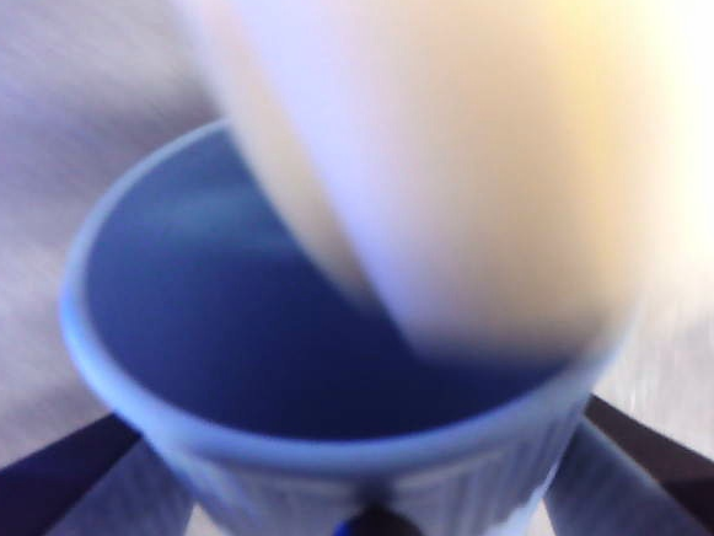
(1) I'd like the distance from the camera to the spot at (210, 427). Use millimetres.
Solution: Approximately 68 mm
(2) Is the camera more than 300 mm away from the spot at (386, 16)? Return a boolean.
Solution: False
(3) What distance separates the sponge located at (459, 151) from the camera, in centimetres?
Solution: Approximately 14.5 cm
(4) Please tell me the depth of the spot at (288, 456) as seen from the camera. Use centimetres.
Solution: Approximately 6.6 cm
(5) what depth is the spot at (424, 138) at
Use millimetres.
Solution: Approximately 139 mm
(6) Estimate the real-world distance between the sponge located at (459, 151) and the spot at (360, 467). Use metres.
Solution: Approximately 0.099 m
